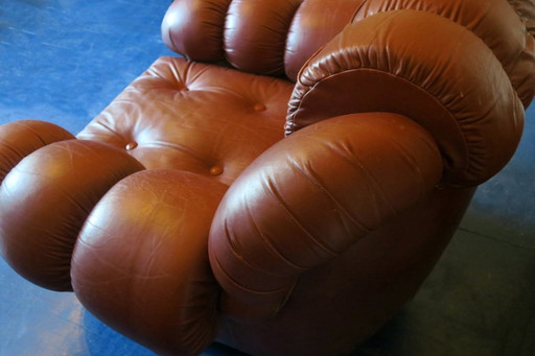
**Question:** between the tufted seat cushion at pixel 194,118 and the padded leather roll at pixel 418,88 which is further from camera
**Answer:** the tufted seat cushion

**Question:** what depth is the surface at 270,32 at
Answer in m.
**Answer:** approx. 1.82 m

**Question:** How far back from the lens is the surface at 369,82, in m?
**Answer:** approx. 1.28 m

